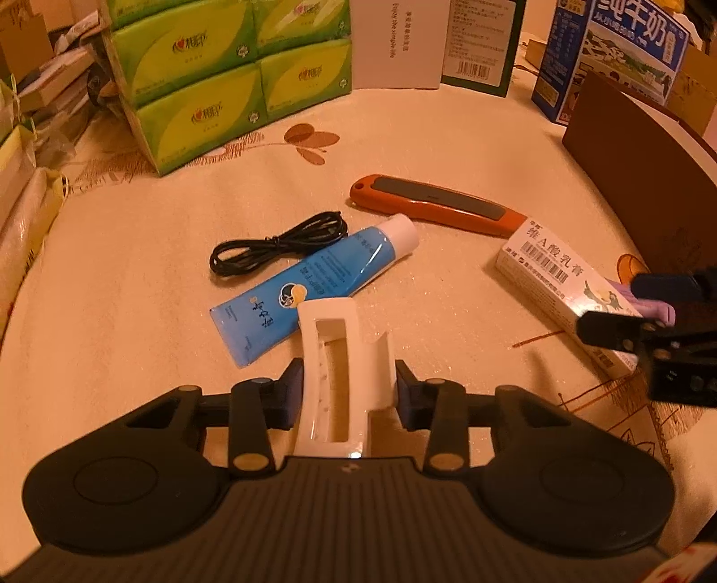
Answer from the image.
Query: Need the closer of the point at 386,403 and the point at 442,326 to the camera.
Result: the point at 386,403
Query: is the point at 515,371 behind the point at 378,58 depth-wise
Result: no
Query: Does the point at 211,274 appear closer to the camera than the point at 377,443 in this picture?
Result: no
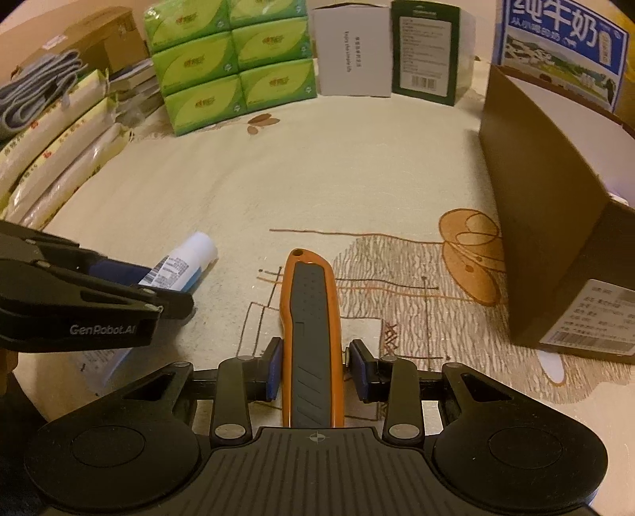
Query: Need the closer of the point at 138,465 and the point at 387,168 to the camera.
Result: the point at 138,465
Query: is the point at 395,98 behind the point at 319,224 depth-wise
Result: yes
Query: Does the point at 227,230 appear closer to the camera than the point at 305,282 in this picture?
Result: no
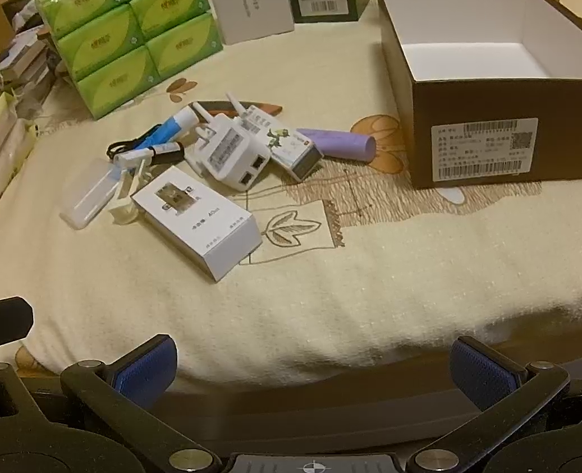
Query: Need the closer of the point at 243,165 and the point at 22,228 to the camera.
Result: the point at 243,165
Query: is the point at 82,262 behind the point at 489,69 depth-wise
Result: no
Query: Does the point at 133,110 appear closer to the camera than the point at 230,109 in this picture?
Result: no
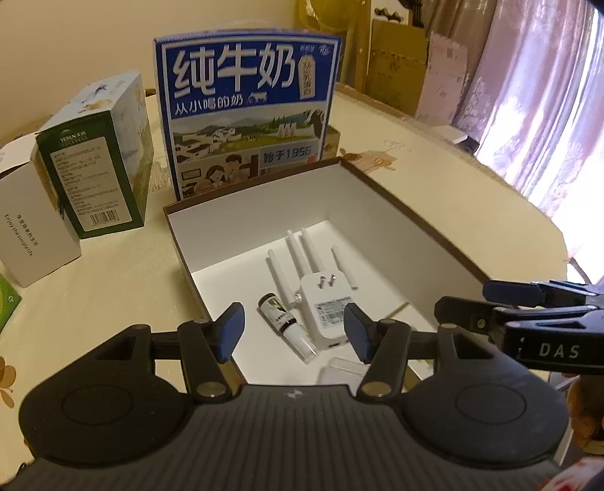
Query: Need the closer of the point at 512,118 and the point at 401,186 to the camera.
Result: the point at 401,186
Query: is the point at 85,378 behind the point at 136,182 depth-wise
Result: no
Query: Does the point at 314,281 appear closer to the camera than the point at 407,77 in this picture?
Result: yes
